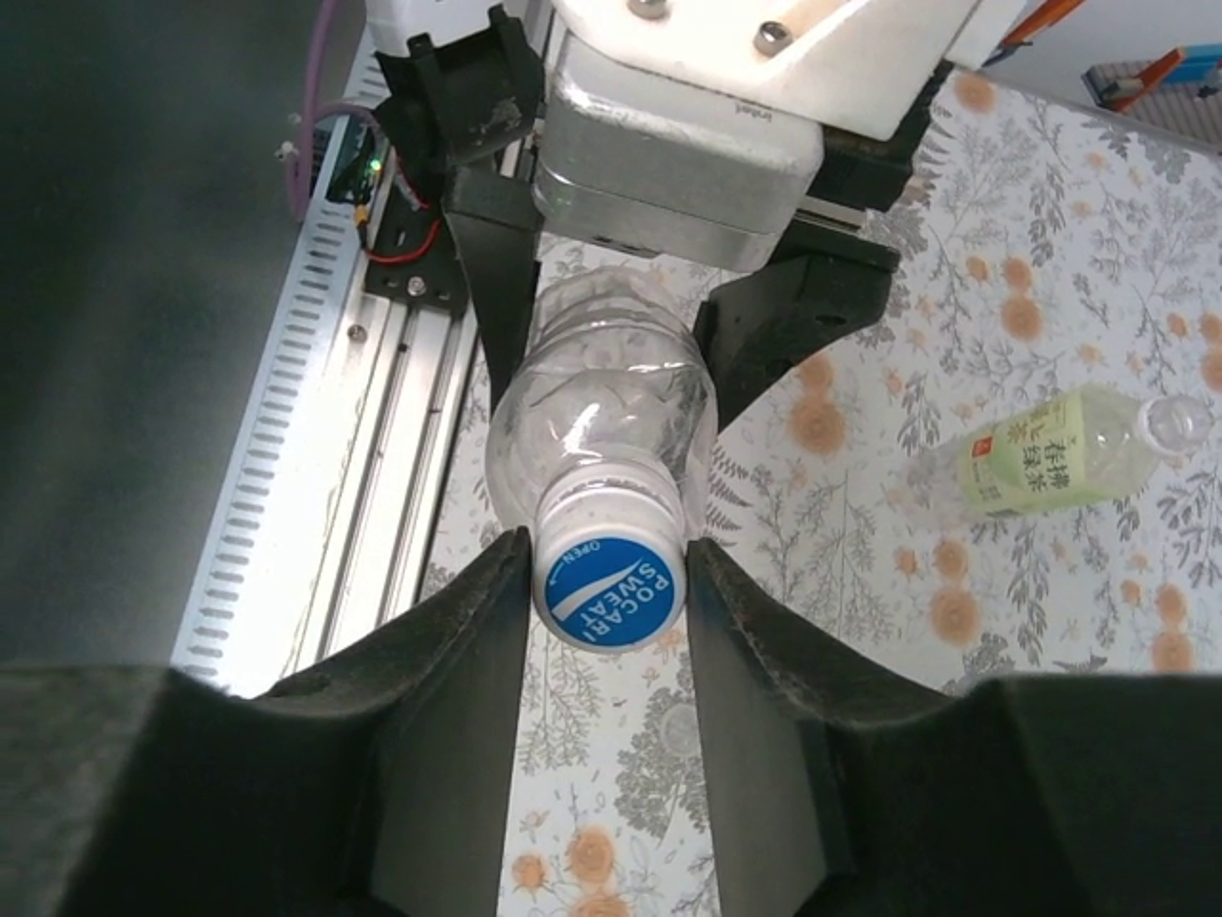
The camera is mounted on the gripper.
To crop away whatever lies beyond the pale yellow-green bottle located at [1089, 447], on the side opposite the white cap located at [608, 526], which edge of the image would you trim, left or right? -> right
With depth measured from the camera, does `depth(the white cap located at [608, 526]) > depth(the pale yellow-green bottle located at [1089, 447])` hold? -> no
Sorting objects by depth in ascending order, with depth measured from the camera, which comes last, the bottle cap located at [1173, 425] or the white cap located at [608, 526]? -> the bottle cap
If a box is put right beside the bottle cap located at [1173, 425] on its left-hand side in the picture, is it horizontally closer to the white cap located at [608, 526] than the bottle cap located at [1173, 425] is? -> yes
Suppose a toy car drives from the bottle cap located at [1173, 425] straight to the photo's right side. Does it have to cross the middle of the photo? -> no
